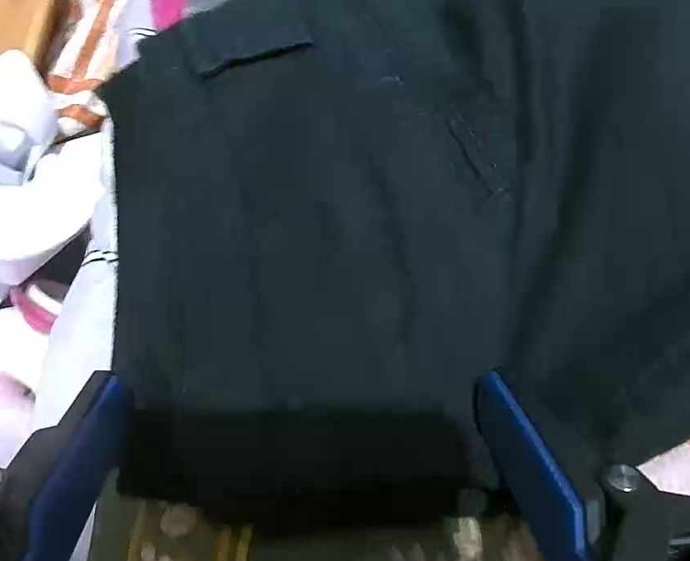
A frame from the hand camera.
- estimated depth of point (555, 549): 6.8 cm
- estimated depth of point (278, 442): 11.9 cm
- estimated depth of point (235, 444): 12.0 cm
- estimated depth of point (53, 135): 26.0 cm
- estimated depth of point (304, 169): 15.1 cm
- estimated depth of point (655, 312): 10.8 cm
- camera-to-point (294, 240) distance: 14.2 cm
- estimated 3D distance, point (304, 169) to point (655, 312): 10.9 cm
